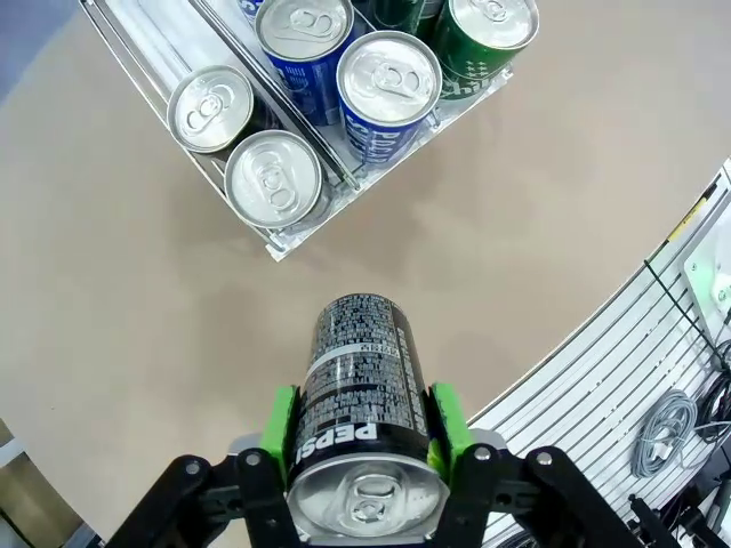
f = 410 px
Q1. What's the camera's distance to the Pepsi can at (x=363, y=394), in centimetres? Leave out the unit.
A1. 12.2

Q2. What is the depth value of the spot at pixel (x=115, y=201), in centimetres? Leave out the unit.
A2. 32.6

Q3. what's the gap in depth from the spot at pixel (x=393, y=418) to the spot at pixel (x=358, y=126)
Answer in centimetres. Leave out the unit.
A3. 9.1

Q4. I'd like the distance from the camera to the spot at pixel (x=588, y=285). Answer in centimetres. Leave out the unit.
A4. 34.6

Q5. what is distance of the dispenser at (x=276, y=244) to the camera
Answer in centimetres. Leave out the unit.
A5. 32.6

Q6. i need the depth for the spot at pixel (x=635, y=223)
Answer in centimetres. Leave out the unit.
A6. 34.0

